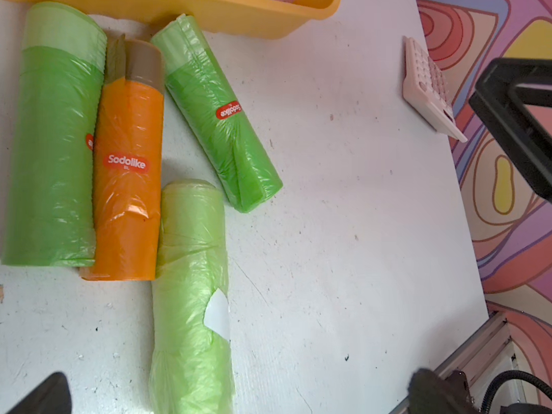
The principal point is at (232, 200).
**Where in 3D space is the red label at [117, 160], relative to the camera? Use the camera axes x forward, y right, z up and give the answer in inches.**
(8.2, -2.8, 0.9)

